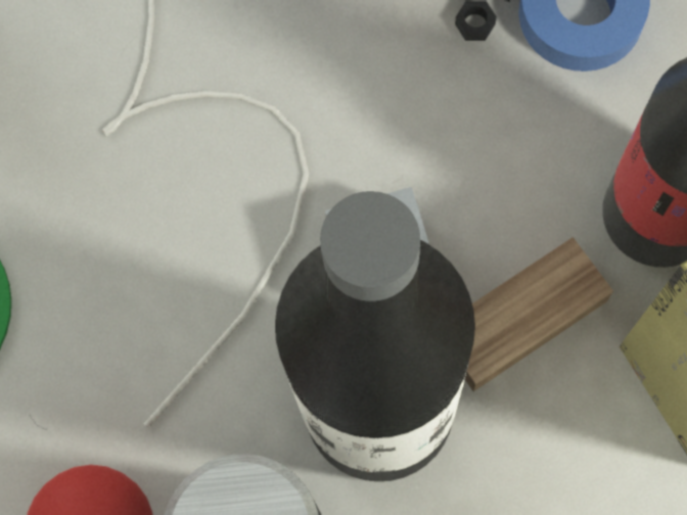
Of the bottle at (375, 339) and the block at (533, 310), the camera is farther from the block.
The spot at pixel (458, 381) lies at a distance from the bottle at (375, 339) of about 6.2 centimetres.
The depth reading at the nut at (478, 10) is 75.4 centimetres.
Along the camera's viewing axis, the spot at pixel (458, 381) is 52.1 centimetres out.
